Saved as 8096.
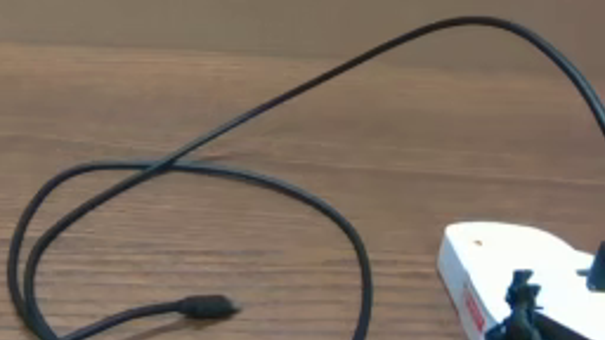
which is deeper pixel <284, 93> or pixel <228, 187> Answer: pixel <284, 93>
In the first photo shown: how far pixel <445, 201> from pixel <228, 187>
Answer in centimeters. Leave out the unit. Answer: 12.7
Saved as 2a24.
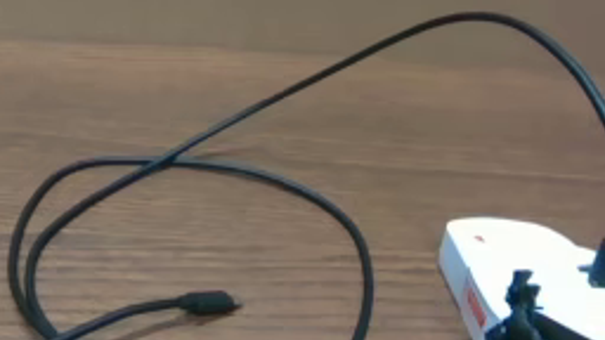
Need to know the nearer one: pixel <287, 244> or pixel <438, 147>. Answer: pixel <287, 244>
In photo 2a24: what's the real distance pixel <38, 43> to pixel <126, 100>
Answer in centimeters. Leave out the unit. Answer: 11.9
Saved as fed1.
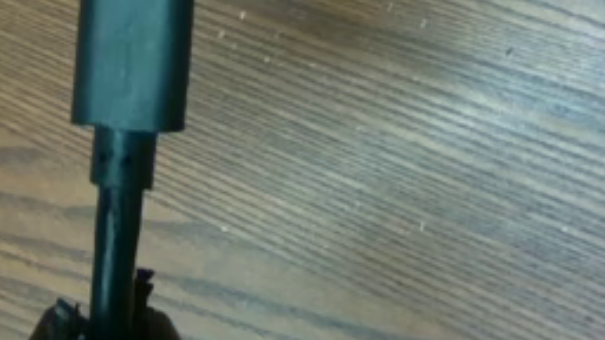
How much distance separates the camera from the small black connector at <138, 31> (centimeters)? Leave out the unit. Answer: 8.4
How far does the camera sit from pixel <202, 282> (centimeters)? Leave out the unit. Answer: 29.2
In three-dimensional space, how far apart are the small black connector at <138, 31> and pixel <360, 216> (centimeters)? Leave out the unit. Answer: 20.6
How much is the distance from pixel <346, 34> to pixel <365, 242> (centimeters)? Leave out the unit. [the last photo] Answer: 7.4
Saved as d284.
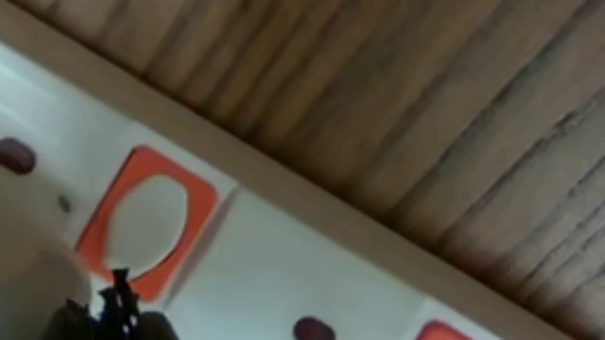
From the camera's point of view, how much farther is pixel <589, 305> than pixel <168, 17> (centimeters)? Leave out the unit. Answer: 2.6
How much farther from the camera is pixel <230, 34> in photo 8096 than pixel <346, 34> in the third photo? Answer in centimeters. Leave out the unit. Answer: 34.1
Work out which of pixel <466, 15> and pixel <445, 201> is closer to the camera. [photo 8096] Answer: pixel <445, 201>
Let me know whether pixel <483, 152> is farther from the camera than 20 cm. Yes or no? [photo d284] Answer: No.
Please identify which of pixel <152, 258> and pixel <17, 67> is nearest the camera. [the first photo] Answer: pixel <152, 258>
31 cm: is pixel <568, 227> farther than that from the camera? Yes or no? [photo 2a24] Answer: Yes.
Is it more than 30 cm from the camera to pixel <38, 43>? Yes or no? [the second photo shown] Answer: Yes.
